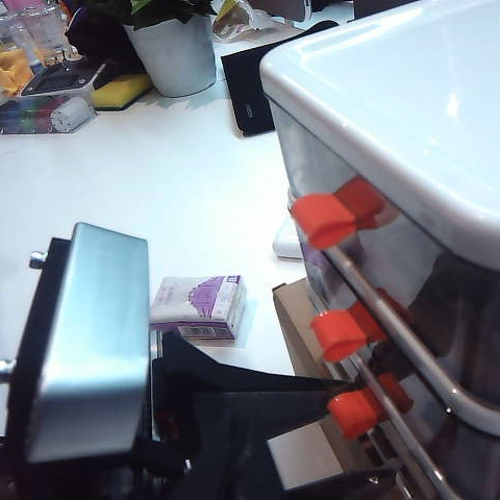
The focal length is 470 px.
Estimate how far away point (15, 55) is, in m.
1.099
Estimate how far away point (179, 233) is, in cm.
54.0
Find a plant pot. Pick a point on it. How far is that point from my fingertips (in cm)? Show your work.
Where the fingertips would meet: pixel (242, 432), depth ≈ 9.6 cm
Plant pot: pixel (175, 52), depth ≈ 83.2 cm
Forward = object depth − fingertip depth = 83.2 − 9.6 = 73.6 cm
Right of the fingertips ≈ -18.6 cm
Down from the fingertips ≈ -38.0 cm
Distance = √(forward² + right² + down²) = √(73.6² + (-18.6)² + (-38.0)²) = 84.9 cm
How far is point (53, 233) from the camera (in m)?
0.590
